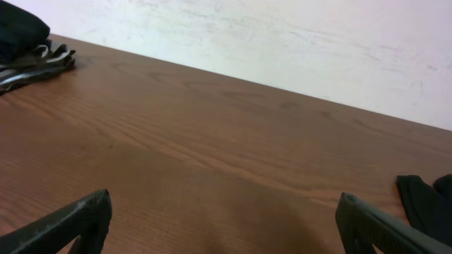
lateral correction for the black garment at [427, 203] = Right
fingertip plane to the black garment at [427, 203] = 18.3 cm
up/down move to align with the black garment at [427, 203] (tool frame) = Down by 16.8 cm
